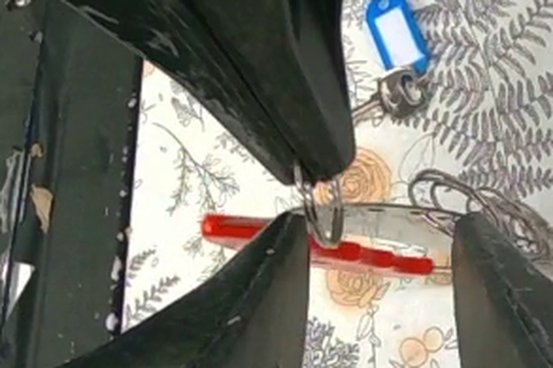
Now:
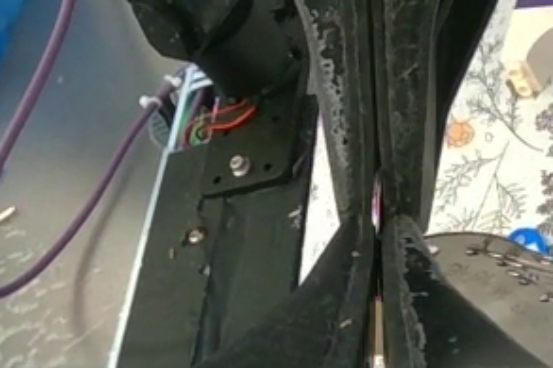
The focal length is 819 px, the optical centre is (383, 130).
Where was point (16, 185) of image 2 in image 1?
out of view
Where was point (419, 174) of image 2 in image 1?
moved
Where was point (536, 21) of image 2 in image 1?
out of view
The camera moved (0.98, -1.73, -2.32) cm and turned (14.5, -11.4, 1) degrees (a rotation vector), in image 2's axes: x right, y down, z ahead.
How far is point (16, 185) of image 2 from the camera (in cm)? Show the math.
In image 1: out of view, so can't triangulate
Depth by eye ~ 66.3 cm
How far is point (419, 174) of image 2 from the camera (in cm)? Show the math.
In image 1: it moved, so can't triangulate
Depth by eye ~ 14.8 cm
